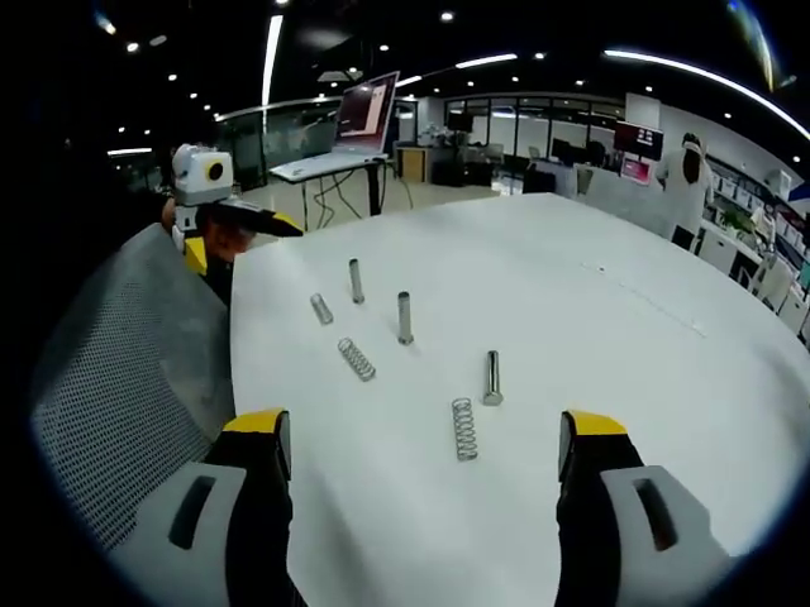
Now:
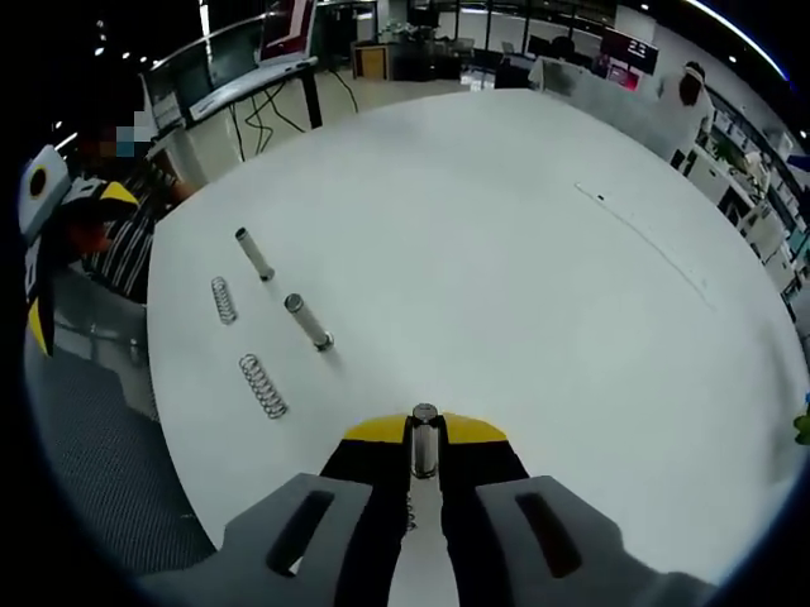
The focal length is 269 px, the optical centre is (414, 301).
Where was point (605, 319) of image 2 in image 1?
[601, 341]
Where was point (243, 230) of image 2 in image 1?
[355, 260]
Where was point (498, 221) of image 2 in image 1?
[524, 285]
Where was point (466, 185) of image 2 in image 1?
[502, 263]
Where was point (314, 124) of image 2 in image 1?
[373, 212]
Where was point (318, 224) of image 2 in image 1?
[398, 276]
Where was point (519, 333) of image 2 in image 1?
[539, 344]
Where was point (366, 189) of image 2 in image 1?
[431, 259]
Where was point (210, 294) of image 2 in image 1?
[309, 304]
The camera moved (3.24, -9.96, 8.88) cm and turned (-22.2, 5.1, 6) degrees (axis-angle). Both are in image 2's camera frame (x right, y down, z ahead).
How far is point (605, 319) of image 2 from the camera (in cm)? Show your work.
In image 1: (601, 341)
Lens distortion: too large to triangulate
Estimated depth: about 19.8 cm
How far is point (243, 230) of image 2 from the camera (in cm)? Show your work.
In image 1: (355, 260)
Lens distortion: too large to triangulate
Estimated depth: about 18.4 cm
